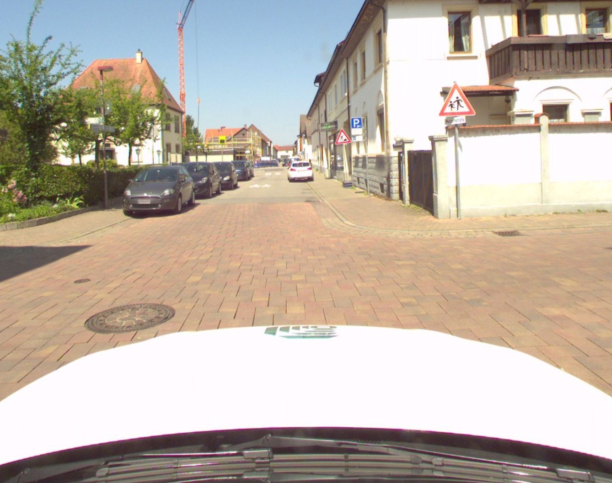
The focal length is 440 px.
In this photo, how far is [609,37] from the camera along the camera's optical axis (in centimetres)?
1204

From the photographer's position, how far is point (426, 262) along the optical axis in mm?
6299

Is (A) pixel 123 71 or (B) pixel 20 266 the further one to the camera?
(A) pixel 123 71

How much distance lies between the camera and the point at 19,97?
1148cm

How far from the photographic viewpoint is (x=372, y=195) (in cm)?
1684

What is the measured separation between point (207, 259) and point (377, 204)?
8.09 metres

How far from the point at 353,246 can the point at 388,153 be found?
7453 millimetres

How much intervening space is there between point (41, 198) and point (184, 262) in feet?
29.7

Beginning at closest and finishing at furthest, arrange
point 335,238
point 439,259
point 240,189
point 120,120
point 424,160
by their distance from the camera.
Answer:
point 439,259 → point 335,238 → point 424,160 → point 120,120 → point 240,189

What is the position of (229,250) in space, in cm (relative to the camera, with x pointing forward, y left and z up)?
(750, 127, -13)

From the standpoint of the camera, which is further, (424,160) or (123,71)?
(123,71)

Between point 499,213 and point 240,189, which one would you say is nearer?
point 499,213

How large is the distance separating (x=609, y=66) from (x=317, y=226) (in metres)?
9.85

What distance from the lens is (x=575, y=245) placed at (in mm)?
7255

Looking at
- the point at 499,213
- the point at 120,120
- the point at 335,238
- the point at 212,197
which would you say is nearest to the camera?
the point at 335,238

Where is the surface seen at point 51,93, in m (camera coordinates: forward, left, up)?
(11.90, 7.26, 4.11)

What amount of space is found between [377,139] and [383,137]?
0.56 metres

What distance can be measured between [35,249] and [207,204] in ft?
27.4

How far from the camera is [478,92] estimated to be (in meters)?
12.2

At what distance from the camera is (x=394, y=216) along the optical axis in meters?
11.0

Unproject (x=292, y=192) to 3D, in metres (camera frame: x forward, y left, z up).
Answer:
(21.77, 0.68, 2.40)

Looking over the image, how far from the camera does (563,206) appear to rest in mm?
10243

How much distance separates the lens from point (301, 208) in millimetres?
14481
